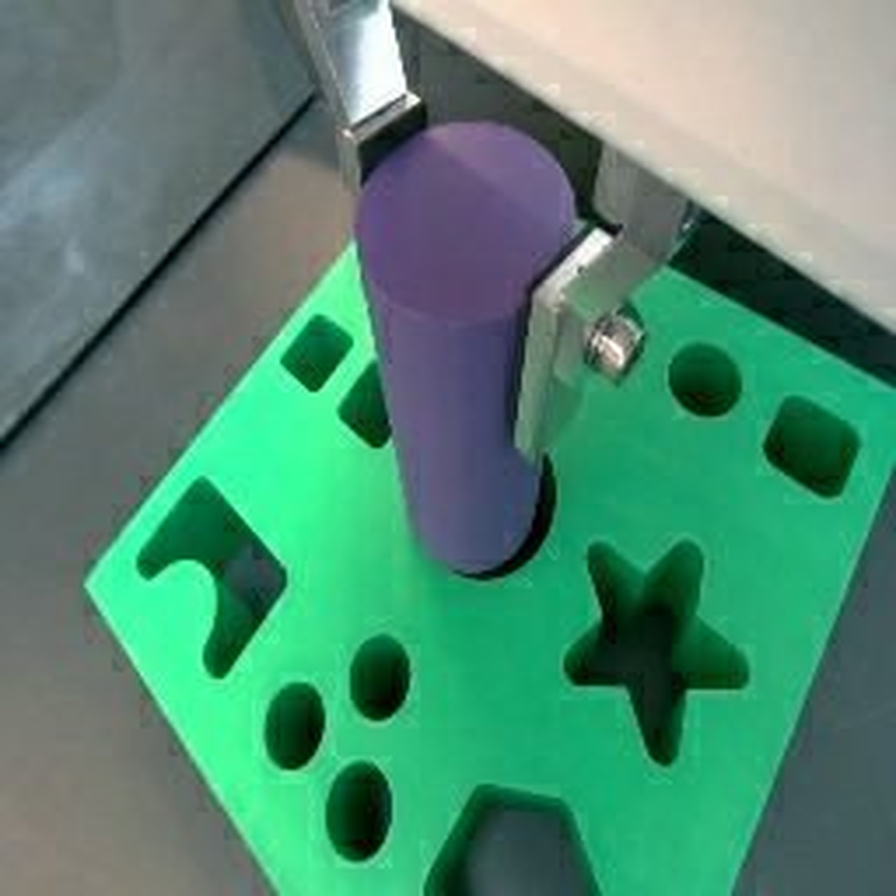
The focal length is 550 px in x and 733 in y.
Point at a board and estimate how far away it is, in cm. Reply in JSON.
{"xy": [789, 666], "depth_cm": 16.8}
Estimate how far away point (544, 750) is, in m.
0.17
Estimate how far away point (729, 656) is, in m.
0.18
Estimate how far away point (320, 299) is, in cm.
26.2
